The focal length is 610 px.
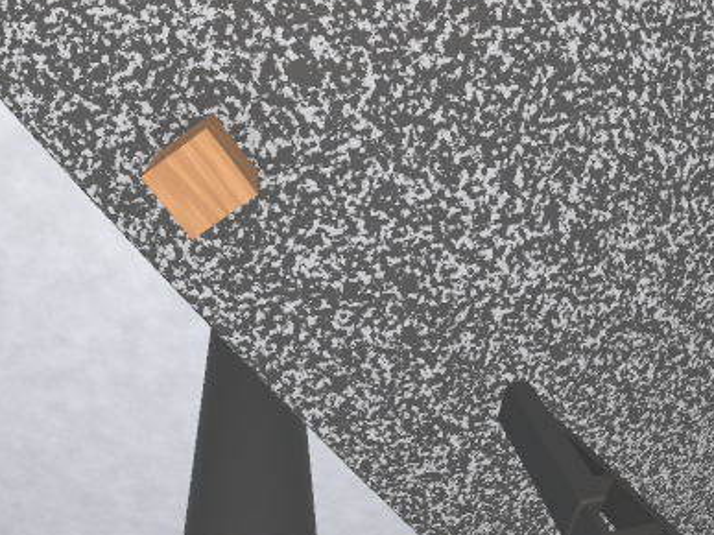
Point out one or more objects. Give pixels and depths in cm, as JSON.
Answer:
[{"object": "cube", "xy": [202, 176], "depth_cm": 21.8}]

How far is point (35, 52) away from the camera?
0.21 meters

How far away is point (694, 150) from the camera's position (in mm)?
282

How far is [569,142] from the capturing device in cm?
26.9

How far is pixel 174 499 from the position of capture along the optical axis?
4.816ft

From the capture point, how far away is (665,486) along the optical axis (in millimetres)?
393

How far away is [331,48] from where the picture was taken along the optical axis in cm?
23.6

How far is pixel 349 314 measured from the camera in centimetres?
28.9
